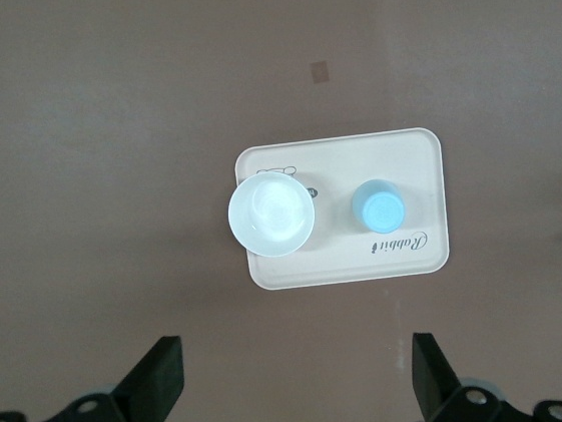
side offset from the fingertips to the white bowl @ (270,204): 6.8 cm left
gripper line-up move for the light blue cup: 7.9 cm right; 2.2 cm up
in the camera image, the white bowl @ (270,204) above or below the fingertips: above
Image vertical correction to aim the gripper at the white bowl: up
